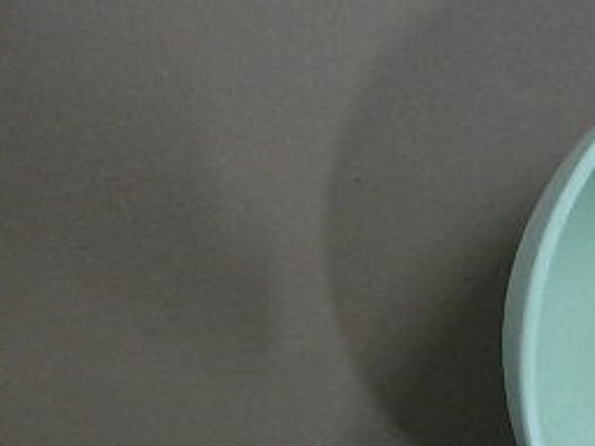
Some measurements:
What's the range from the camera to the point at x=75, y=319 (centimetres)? 24.2 cm
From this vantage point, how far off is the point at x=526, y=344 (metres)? 0.198 m
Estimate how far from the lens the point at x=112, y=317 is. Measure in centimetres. 24.3 cm
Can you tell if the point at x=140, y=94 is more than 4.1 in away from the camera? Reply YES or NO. YES
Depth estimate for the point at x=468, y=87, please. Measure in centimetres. 25.3 cm
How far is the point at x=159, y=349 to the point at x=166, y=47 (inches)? 2.6 in
